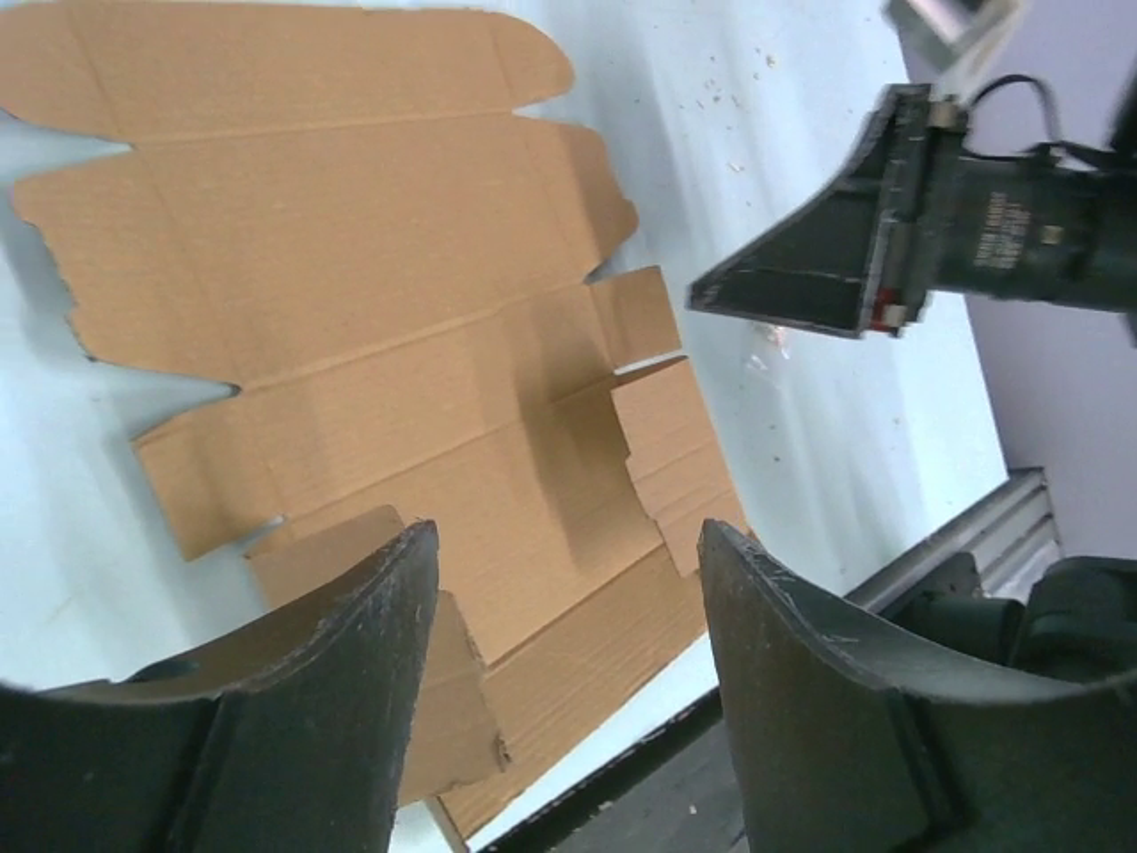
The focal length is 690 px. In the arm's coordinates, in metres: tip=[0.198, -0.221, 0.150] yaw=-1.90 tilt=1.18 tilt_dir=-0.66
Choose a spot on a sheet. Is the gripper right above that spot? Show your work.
Sheet: at (356, 302)
Spot straight below the gripper: (361, 533)
Error right in the image ~ -0.001 m
Error up in the image ~ 0.089 m
Image right, in the arm's axes = (cos(yaw), sin(yaw)) = (cos(-1.90), sin(-1.90)) = (-0.323, -0.946)
Image up, in the arm's axes = (-sin(yaw), cos(yaw)) = (0.946, -0.323)
Move = error right * image right + error up * image up = -0.001 * (-0.323, -0.946) + 0.089 * (0.946, -0.323) = (0.085, -0.028) m
Target = tip + move = (0.198, -0.221) + (0.085, -0.028) = (0.283, -0.249) m
Length of the move = sqrt(0.085**2 + (-0.028)**2) = 0.089 m
Lined up (within 0.02 m)? 0.089 >= 0.02, so no
